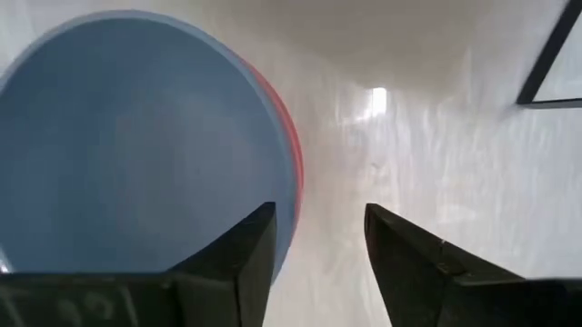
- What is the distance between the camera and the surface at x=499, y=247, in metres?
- The camera is 0.238 metres from the surface at x=499, y=247.
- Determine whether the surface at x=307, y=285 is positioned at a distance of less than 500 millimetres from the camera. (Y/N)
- Y
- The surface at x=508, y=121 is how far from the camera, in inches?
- Somewhere near 9.0 inches.
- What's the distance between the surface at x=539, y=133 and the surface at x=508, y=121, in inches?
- ~1.0 inches
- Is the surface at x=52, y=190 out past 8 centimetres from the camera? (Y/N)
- Y
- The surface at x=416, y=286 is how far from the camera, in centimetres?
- It's about 6.9 centimetres away.
